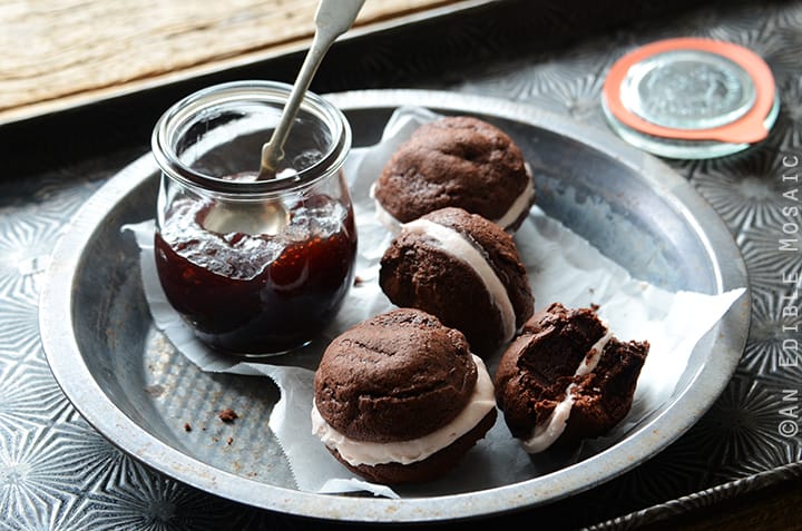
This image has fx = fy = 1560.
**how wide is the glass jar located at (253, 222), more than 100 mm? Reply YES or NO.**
NO.

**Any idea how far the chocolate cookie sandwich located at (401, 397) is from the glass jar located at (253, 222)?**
Somewhere around 88 mm.

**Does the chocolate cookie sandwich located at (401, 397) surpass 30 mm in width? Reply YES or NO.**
YES.

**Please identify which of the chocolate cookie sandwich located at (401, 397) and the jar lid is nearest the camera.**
The chocolate cookie sandwich, I think.

